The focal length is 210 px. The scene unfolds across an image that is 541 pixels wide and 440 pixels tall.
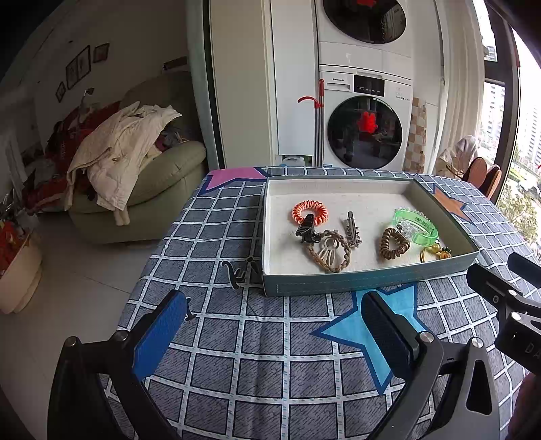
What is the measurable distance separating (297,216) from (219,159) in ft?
3.052

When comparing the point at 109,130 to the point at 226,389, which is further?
the point at 109,130

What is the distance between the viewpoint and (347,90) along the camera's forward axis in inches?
37.40

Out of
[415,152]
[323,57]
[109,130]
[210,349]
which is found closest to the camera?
[210,349]

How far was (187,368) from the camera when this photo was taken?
148 millimetres

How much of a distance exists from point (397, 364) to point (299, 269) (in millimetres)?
174

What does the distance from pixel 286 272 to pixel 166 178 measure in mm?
758

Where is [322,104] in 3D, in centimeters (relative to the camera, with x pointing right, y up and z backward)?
(24.8, 63.7, -89.1)

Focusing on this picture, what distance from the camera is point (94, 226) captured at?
0.856 metres

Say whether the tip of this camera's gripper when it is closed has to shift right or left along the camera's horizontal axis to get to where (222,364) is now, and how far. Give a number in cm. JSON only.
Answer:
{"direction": "left", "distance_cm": 4.3}

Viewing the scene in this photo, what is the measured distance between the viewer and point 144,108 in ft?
2.945

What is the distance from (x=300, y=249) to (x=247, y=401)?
0.591 feet

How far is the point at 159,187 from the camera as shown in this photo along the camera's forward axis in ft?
2.579

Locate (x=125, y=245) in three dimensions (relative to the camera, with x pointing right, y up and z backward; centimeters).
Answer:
(-94.6, -9.0, -110.4)

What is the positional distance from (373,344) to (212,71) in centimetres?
114.1

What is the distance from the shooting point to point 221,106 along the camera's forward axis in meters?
0.877

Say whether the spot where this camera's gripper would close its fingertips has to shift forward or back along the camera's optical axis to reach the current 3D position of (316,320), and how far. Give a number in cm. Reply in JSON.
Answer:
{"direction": "forward", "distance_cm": 5.2}

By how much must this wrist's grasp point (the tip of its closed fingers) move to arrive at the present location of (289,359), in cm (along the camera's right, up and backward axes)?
(1.4, -7.4, -2.3)

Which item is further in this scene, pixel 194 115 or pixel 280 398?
pixel 194 115

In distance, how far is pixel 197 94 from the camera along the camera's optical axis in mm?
852

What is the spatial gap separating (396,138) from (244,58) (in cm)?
100.0

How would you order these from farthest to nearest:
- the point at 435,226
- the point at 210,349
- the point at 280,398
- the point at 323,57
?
the point at 323,57 > the point at 435,226 > the point at 210,349 > the point at 280,398

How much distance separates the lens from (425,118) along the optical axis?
0.974 meters

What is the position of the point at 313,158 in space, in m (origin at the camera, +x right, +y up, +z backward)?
(0.243, 0.439, -1.183)

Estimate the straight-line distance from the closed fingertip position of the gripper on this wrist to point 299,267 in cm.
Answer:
10.6

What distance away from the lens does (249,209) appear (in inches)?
13.34

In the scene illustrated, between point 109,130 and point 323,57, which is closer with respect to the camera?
point 109,130
